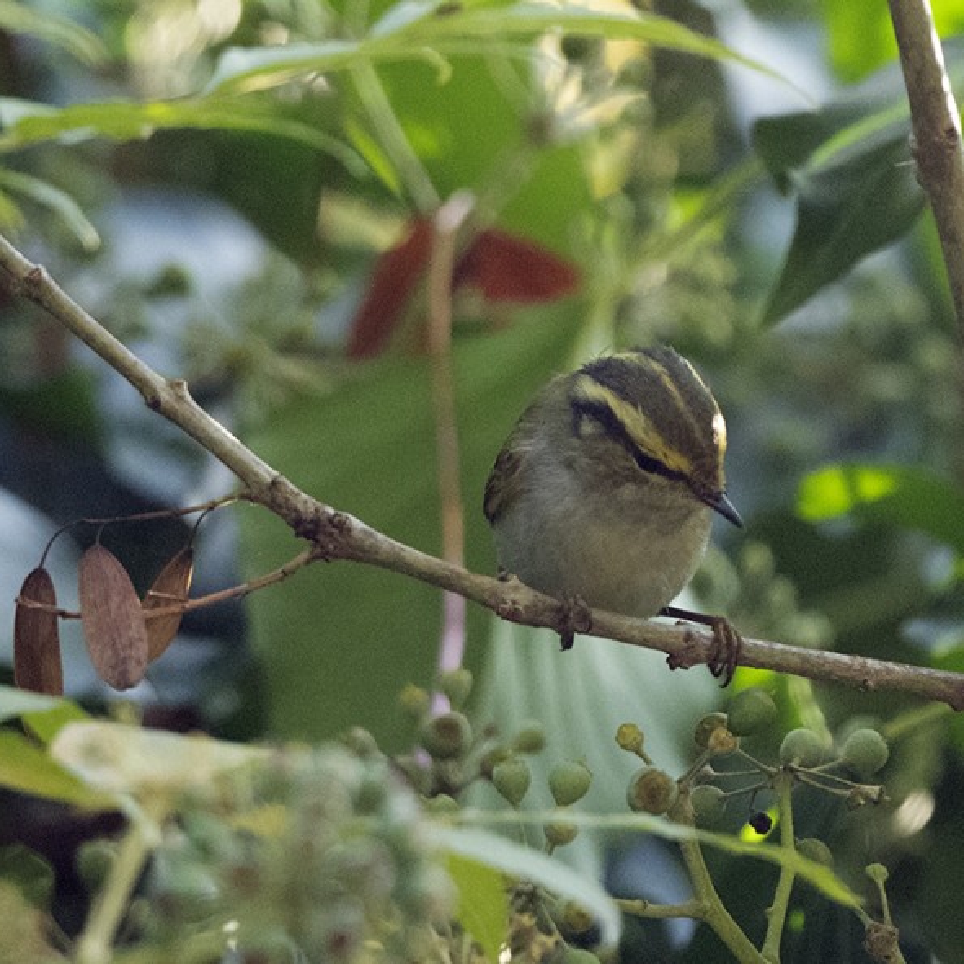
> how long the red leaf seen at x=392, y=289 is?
~0.040 meters
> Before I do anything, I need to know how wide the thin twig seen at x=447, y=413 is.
~0.005 meters
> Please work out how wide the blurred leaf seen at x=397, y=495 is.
~0.064 meters
